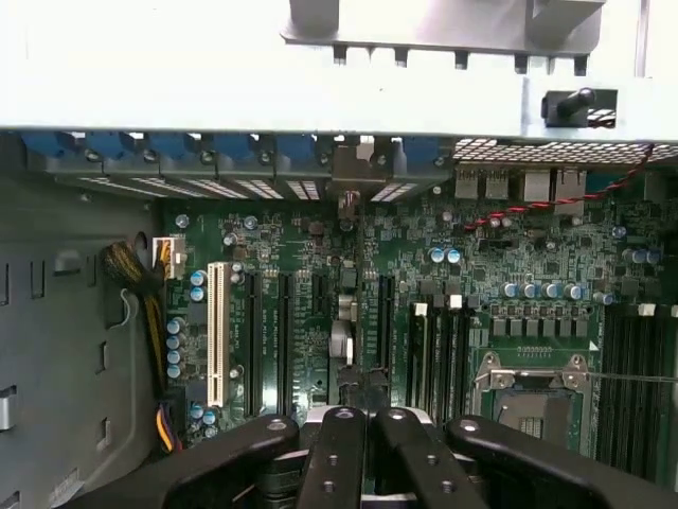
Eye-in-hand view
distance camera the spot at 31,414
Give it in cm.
About 15.3 centimetres
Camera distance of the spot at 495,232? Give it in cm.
About 25.6 centimetres
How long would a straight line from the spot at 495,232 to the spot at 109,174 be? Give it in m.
About 0.209 metres
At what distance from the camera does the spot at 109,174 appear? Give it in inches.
About 6.0 inches
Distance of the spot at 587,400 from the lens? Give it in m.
About 0.263 metres
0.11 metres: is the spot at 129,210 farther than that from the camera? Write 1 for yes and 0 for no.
1
